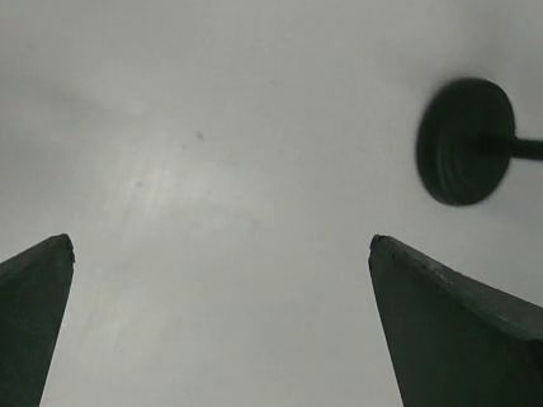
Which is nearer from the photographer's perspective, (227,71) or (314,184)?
(227,71)

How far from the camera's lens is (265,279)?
377 mm

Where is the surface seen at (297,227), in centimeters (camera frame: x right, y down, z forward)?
(1.9, 1.8, 38.4)

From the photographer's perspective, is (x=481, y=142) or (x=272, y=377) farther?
(x=481, y=142)

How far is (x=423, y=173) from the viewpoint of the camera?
0.438 metres

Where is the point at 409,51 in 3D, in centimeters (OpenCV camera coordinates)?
(11.1, -12.4, 41.0)

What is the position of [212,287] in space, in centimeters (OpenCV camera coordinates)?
(-4.2, 5.9, 35.3)

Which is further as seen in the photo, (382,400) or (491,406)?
(382,400)

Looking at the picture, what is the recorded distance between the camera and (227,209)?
34.8 centimetres

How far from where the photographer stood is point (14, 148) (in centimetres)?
26.5

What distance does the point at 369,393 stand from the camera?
46.6 centimetres

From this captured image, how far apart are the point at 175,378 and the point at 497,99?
0.354 m

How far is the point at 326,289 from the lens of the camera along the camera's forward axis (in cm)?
41.3

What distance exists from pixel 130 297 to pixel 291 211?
5.24 inches

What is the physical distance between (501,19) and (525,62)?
56mm

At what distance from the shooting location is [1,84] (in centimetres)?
25.5

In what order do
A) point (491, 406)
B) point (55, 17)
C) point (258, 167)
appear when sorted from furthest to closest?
point (258, 167) → point (55, 17) → point (491, 406)

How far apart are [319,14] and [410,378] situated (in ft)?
0.964

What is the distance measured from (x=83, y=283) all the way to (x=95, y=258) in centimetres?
1.8

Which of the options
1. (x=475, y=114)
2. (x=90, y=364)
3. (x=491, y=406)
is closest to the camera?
(x=491, y=406)

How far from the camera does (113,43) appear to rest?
28.3 cm

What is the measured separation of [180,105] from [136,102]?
2.9 cm

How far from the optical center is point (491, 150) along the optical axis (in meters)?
0.438
